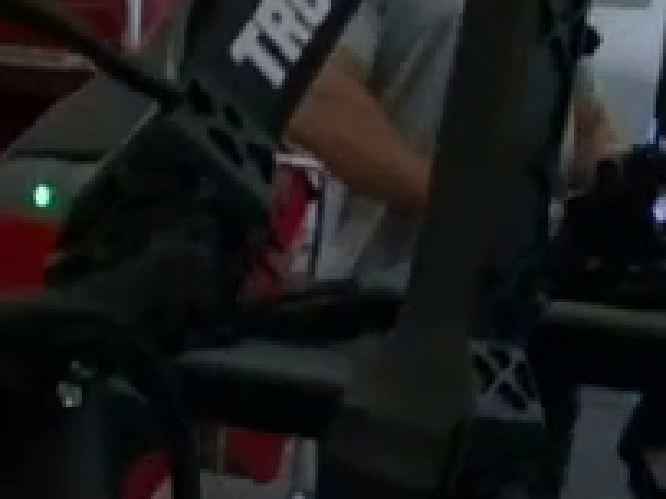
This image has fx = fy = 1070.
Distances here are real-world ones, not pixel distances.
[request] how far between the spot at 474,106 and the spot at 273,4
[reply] The distance is about 3.8 in.
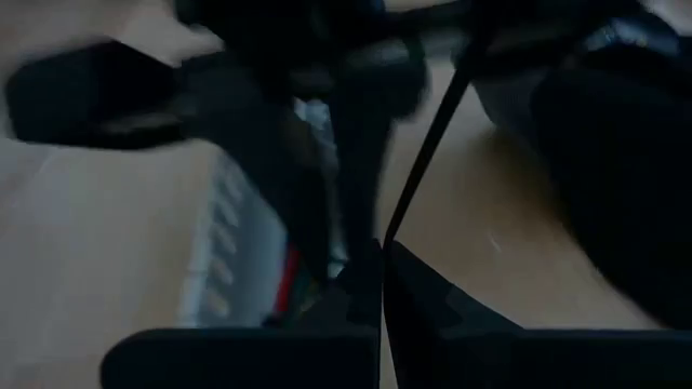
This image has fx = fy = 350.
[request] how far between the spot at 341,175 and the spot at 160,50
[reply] The distance is about 8.8 in.
